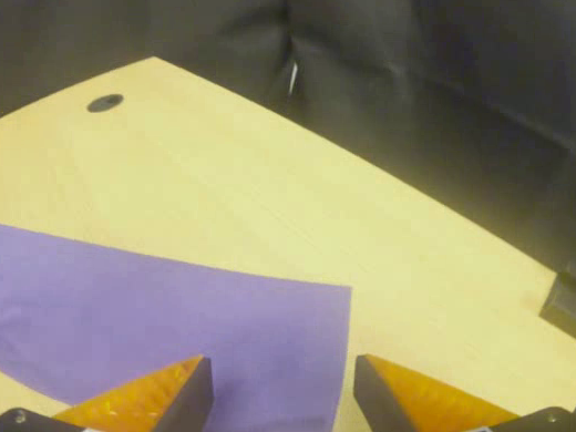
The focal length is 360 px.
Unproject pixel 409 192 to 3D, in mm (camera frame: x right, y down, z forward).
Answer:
(97, -21, 273)

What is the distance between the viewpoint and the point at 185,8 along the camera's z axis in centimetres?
49.0

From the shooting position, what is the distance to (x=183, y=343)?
18.5cm

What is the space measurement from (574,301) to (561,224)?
0.271 metres

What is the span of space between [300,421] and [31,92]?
621mm

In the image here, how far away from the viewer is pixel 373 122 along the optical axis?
52.4cm

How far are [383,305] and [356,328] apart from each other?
0.024 metres

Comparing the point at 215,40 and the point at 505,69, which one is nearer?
the point at 505,69

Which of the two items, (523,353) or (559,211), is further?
(559,211)

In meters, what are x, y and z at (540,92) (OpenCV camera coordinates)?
(0.297, -0.161, 0.318)

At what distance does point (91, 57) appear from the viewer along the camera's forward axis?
478 mm

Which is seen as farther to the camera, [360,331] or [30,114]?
[30,114]

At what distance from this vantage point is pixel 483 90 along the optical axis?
0.373 metres

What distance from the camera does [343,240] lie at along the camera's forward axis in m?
0.240

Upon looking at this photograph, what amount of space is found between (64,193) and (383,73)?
44.3 cm

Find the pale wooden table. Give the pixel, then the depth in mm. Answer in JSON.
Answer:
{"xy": [243, 182], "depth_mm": 285}

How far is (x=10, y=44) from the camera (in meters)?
0.357

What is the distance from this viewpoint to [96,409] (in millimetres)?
84
